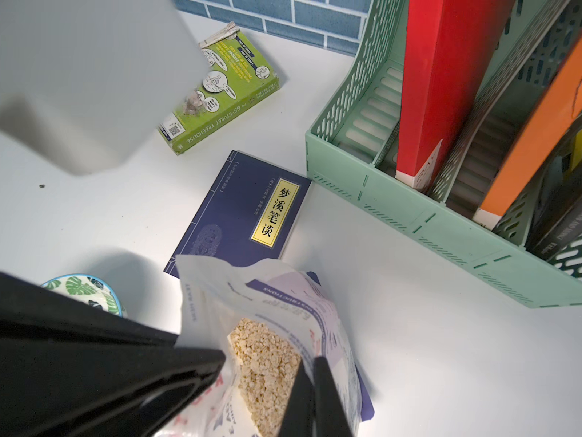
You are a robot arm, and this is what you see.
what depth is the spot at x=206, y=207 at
357 millimeters
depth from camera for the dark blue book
343 millimeters
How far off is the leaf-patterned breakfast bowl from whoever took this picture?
292 millimeters
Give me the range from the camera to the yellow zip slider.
not visible
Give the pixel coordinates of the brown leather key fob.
not in this picture
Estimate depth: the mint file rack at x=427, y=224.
276 millimeters
